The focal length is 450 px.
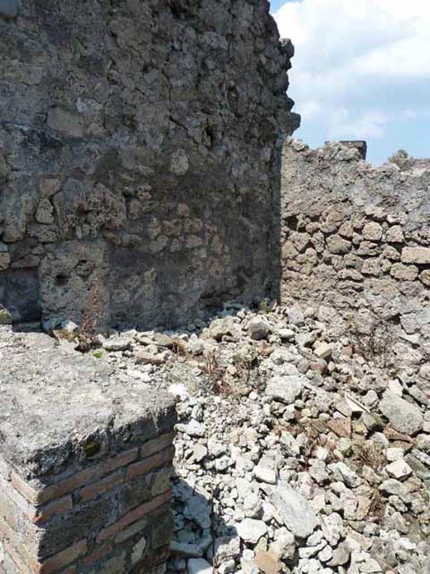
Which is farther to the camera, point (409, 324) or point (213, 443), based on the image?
point (409, 324)

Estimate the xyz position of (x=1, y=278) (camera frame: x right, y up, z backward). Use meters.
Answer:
(-1.33, 0.05, -2.84)

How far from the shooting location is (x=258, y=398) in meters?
3.07

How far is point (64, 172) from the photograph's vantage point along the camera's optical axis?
9.92ft

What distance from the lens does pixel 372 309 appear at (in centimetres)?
364

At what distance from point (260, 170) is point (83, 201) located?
1.86 meters

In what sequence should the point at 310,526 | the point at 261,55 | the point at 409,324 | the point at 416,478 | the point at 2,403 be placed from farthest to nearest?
the point at 261,55
the point at 409,324
the point at 416,478
the point at 310,526
the point at 2,403

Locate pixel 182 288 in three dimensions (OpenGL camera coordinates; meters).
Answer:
(-0.27, -0.01, -3.81)

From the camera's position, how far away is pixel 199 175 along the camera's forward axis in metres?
3.82

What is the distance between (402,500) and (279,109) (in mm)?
3549

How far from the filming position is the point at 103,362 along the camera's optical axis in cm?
226

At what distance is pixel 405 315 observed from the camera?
11.4ft

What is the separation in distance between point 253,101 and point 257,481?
3.29 m

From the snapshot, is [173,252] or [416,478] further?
[173,252]

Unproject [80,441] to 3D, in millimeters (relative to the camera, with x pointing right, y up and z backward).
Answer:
(-463, -530, -1560)

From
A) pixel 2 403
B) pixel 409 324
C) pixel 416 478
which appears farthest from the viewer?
pixel 409 324

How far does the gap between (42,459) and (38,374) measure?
0.61 meters

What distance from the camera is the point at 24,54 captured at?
2.80 metres

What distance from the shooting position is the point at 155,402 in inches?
73.6

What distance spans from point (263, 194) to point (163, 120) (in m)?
1.26

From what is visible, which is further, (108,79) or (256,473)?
(108,79)

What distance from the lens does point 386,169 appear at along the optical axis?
354 cm

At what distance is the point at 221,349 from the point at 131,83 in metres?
2.09
